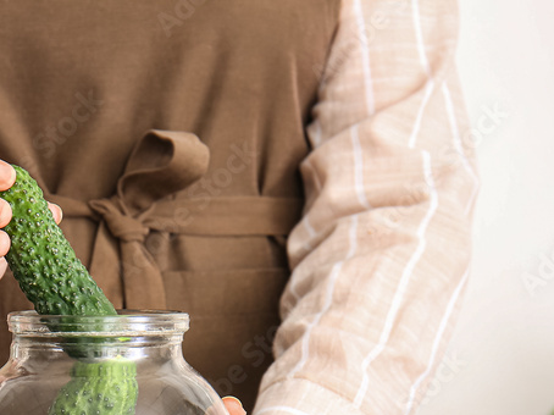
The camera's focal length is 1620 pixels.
<question>Let me know the depth of the apron strap located at (162, 215). Answer in metres. Digits only.</question>
<answer>1.25</answer>
